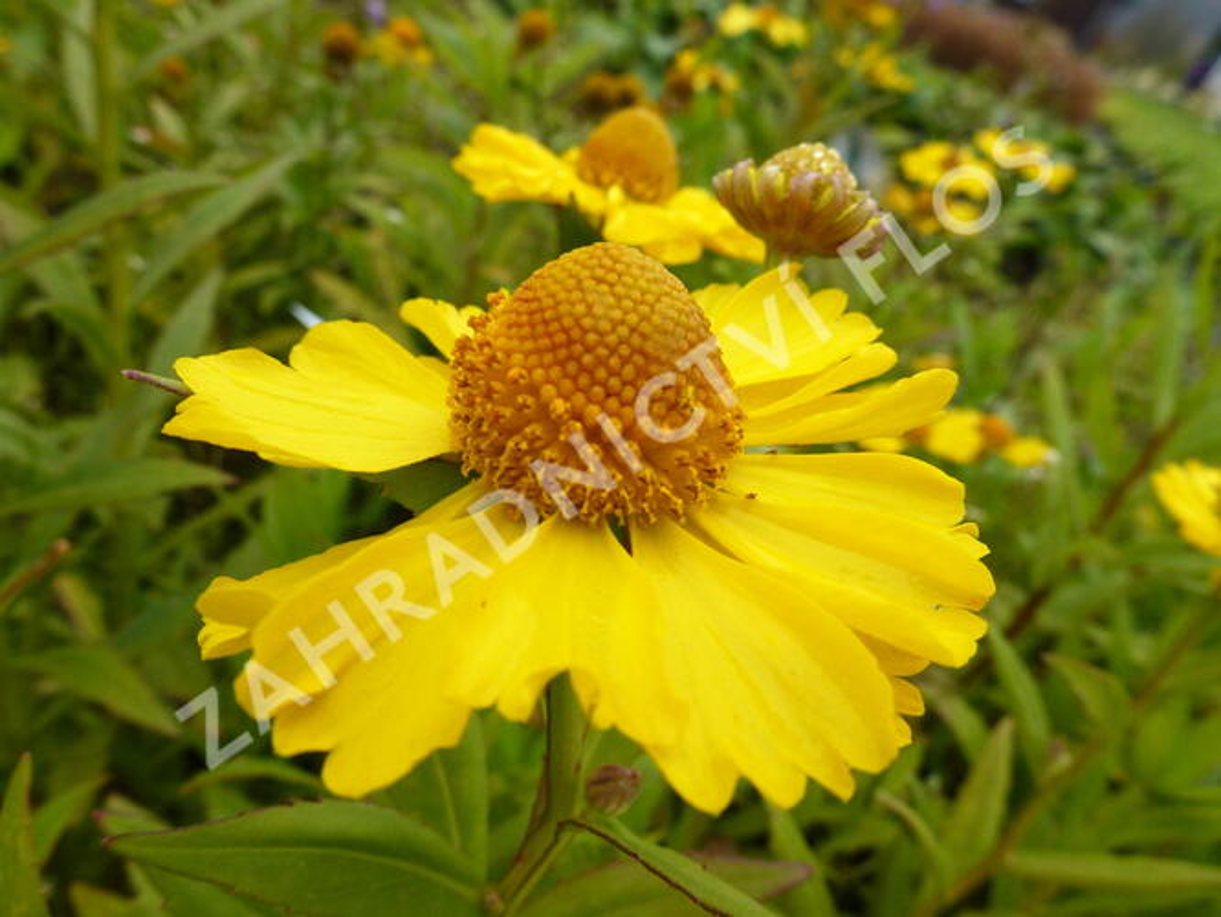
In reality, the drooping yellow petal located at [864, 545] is 11 mm wide.
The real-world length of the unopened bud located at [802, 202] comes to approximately 14 mm.
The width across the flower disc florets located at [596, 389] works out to 18 mm.
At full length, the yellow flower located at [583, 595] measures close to 53 mm.
